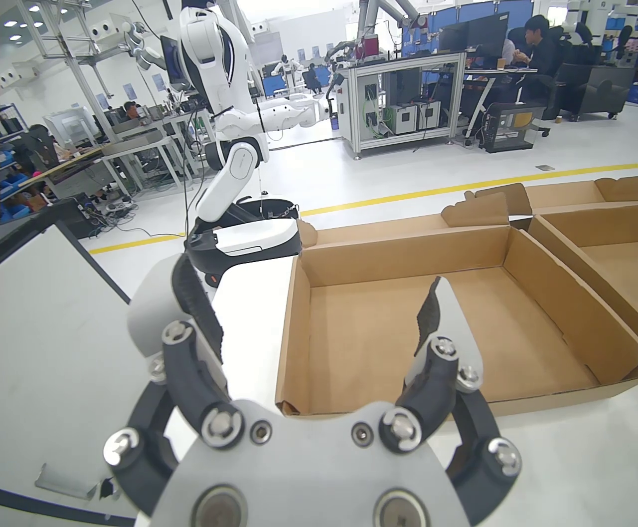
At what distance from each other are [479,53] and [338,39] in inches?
106.81

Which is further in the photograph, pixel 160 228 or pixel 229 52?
pixel 160 228

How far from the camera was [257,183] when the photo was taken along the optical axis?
9.040 feet

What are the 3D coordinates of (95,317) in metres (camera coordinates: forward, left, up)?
(0.441, 0.418, -0.097)

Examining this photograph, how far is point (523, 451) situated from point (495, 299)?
179mm

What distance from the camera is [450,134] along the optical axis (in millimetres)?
2723

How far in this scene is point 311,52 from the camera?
402.8 centimetres

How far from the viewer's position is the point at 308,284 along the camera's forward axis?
377mm

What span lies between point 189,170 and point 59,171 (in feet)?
4.94

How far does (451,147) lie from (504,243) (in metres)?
2.96

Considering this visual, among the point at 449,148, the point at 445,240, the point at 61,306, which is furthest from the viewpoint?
the point at 449,148

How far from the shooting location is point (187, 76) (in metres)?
0.88

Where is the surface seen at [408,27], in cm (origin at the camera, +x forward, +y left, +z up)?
(252.1, -112.1, 273.7)

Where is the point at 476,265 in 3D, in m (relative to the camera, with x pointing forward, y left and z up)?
(0.353, -0.250, 0.002)

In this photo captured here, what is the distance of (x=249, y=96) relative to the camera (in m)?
1.00

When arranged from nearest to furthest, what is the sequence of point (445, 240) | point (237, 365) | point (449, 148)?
point (237, 365) < point (445, 240) < point (449, 148)

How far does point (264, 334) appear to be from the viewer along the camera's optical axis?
1.134ft

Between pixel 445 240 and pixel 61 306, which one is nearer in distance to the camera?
pixel 445 240

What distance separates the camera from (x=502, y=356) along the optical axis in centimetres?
25.3

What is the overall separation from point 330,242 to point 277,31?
17.170 ft

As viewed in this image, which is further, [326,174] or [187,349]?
[326,174]

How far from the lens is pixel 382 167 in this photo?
99.19 inches

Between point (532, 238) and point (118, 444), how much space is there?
0.42 m
